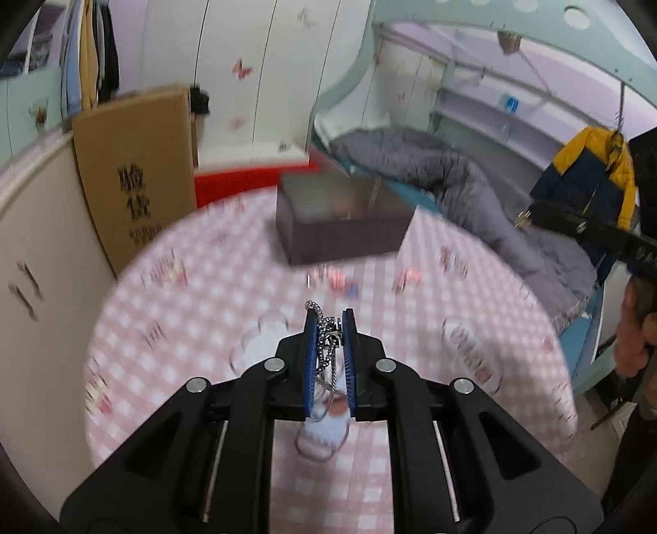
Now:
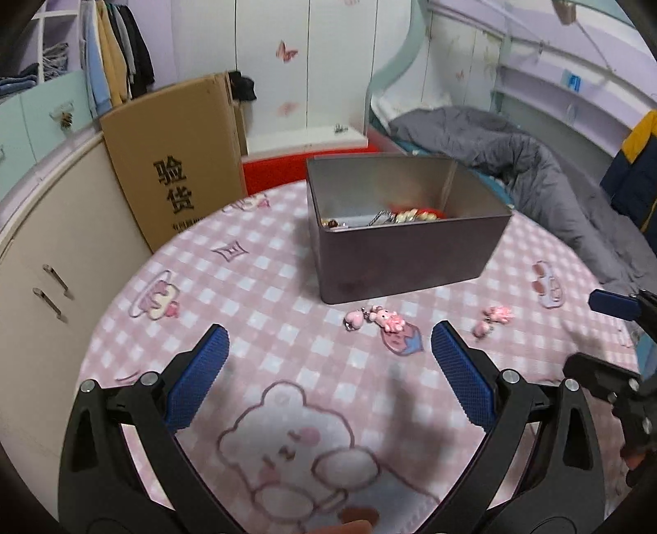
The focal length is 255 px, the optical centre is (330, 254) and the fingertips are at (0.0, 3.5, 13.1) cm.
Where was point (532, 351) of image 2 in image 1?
[438, 302]
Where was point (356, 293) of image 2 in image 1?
[313, 260]
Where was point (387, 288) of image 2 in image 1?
[333, 258]
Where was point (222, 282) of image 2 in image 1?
[217, 258]
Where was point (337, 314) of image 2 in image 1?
[300, 274]
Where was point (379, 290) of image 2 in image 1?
[328, 259]
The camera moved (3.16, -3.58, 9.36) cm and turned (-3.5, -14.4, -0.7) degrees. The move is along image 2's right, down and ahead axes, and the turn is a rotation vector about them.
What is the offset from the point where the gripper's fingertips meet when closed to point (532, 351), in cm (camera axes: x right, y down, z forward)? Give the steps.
Same point in image 1: (438, 302)
Lens distortion: too large to triangulate
Depth by eye: about 14.2 cm
Right of the camera: about 15.9 cm
Down from the camera: about 7.6 cm
From the fingertips = (right, down, depth) - fingertips = (15.9, 7.6, 14.2) - (0.0, 3.5, 13.1) = (15.9, 4.1, 1.1) cm
Between the fingers? no
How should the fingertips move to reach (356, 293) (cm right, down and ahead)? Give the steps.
Same point in image 1: (313, 260)
Lens distortion: small
Corrected for the turn = (313, 260) rotated by (3.5, 14.4, 0.7) degrees = (378, 244)
Disparity in y = 244 - 293 = -49 px
Pixels from centre = 244 - 254 = -10 px
Depth = (focal length * move down - pixels from centre * move ahead) / disparity = (255 * (-3.58) - (-10) * 9.36) / (-49) = (-912.9 - (-93.6)) / (-49) = -819.3 / (-49) = 16.7 cm
Right of the camera = (x - centre x) * depth / focal length = (356 - 330) * 16.7 / 255 = 1.7 cm
Down from the camera = (y - centre y) * depth / focal length = (293 - 254) * 16.7 / 255 = 2.6 cm
From the fingertips = (right, down, depth) - fingertips = (1.7, 2.6, 16.7) - (0.0, 3.5, 13.1) = (1.7, -0.9, 3.6) cm
Between the fingers? no
